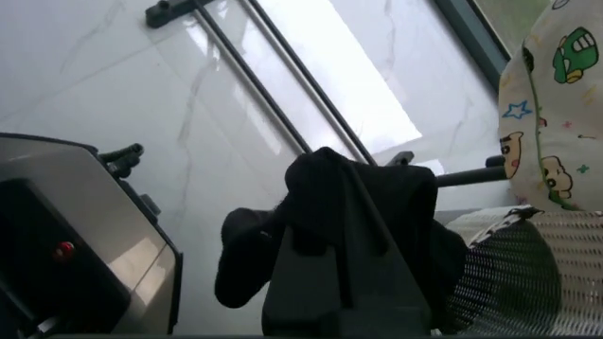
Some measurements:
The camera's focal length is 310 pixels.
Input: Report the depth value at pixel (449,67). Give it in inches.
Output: Close to 38.9in.
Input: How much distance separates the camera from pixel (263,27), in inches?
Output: 32.5in, roughly.
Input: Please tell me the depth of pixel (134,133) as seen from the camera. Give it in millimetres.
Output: It's about 706mm away.
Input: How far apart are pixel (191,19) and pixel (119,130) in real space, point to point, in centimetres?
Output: Just about 33.0cm.
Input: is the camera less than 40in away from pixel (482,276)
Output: yes
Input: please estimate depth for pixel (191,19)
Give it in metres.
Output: Depth: 0.776m.
